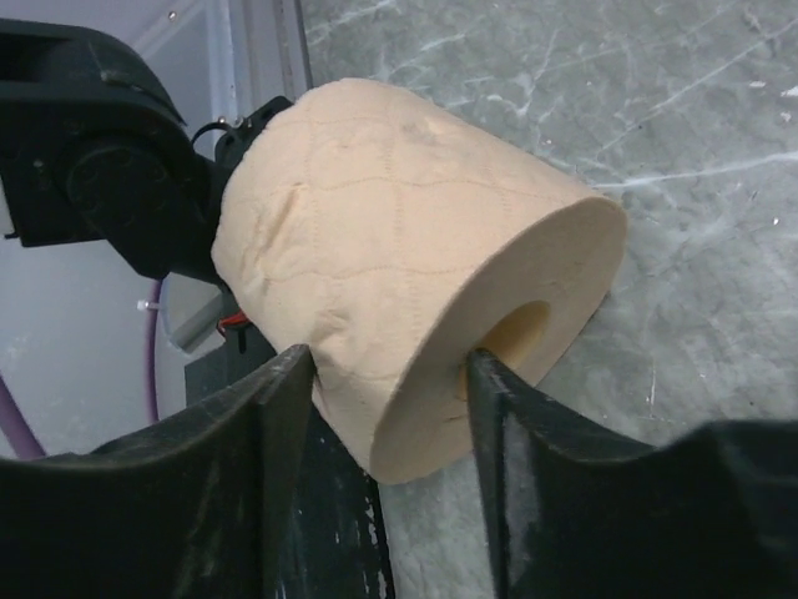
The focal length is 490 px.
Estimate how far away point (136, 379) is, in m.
0.342
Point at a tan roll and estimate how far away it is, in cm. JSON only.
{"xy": [387, 233], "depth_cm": 13.2}
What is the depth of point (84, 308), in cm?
40.3
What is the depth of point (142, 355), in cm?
34.5
